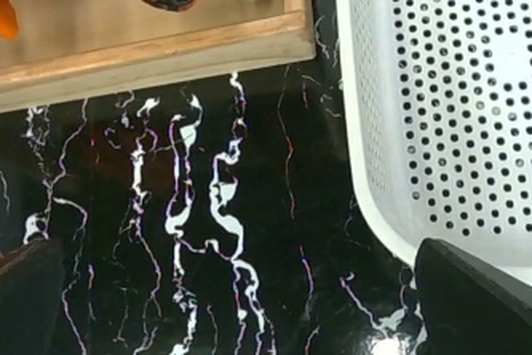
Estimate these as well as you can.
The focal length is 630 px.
The wooden tray at column 66, row 66 sits toward which compass direction, east or west, if this photo was taken with the camera level and looking north?
west
If the camera were level and pointing due south, would the wooden tray at column 66, row 66 be toward the east or west?
east
